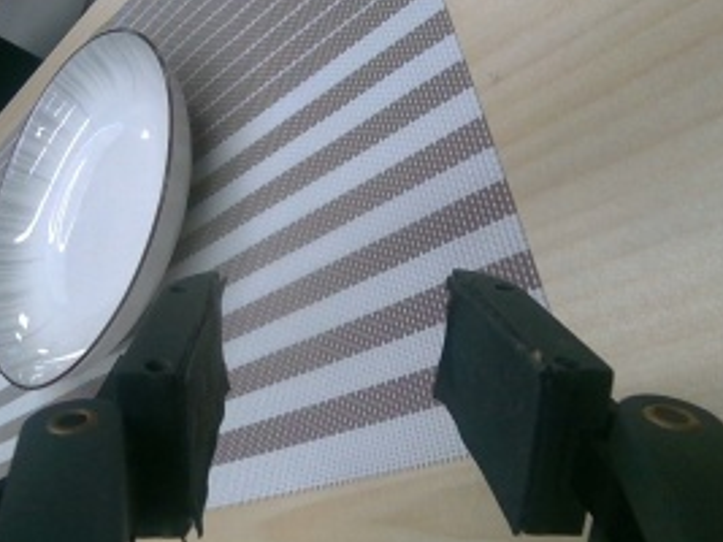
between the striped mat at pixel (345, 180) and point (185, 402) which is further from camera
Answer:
The striped mat at pixel (345, 180).
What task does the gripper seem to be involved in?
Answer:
It seems to be handling tableware, perhaps picking up or setting down a dish.
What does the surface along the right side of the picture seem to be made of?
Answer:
It seems to be made of light-coloured wood.
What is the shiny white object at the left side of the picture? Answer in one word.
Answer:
Dish
